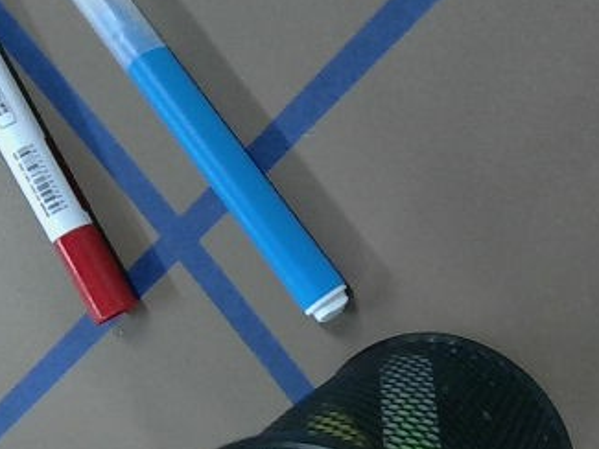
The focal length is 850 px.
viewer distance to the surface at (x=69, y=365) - 0.308 metres.
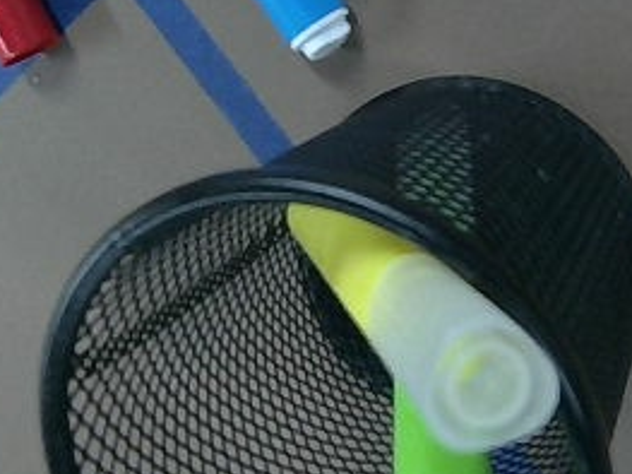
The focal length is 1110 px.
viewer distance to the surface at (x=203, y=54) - 0.260 metres.
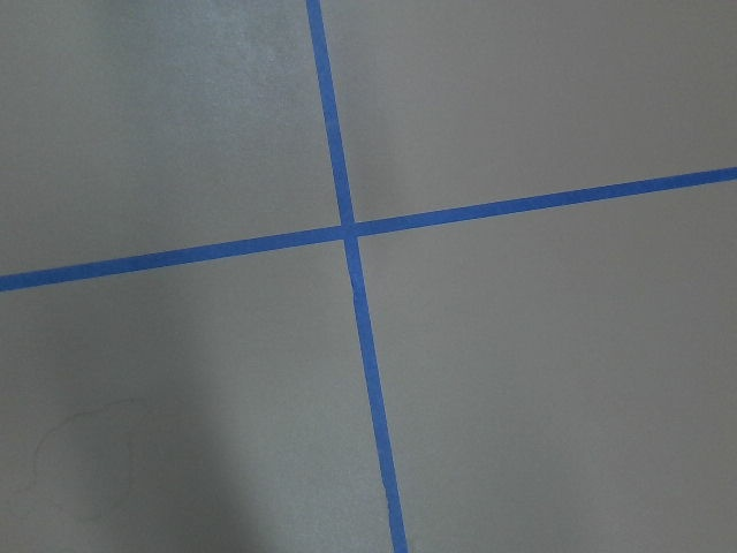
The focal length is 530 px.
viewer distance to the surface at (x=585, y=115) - 0.403 metres.
